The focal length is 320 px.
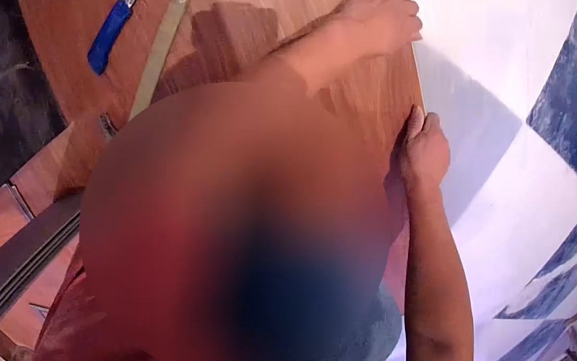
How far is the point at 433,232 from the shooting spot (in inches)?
16.67

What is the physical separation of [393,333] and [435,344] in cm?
16.2

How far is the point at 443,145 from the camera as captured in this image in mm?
475

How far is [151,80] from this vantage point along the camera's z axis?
44.7 cm

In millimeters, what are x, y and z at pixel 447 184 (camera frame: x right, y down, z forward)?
(346, 15, 648)

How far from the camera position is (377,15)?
35.6 cm

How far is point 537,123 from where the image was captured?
0.565m

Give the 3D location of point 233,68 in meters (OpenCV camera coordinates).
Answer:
(-0.085, -0.171, 0.470)

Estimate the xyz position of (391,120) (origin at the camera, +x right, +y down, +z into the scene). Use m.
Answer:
(0.168, -0.095, 0.502)

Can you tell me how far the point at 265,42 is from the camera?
1.492ft

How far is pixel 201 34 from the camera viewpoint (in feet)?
1.436

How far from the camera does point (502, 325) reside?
110.4cm

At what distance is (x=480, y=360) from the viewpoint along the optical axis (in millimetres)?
1232

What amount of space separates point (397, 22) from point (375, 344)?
1.193 feet
